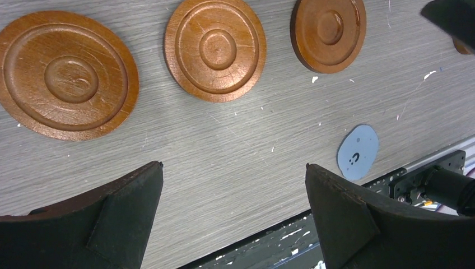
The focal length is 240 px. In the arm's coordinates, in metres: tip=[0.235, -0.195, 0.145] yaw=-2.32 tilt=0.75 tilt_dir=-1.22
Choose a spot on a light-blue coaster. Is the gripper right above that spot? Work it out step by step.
Light-blue coaster: at (358, 148)
Spot straight below the gripper: (189, 128)
Gap right in the image ~ 0.260 m
Gap up in the image ~ -0.050 m
Image right, in the arm's axes = (cos(yaw), sin(yaw)) = (cos(-2.32), sin(-2.32)) = (-0.681, -0.732)
Image up, in the arm's axes = (-sin(yaw), cos(yaw)) = (0.732, -0.681)
Move = gap right * image right + gap up * image up = 0.260 * (-0.681, -0.732) + (-0.050) * (0.732, -0.681) = (-0.214, -0.156) m
Goal = tip + move = (0.235, -0.195) + (-0.214, -0.156) = (0.021, -0.351) m
Length of the move = sqrt((-0.214)**2 + (-0.156)**2) = 0.265 m
Lined up (within 0.02 m)? 0.265 >= 0.02, so no
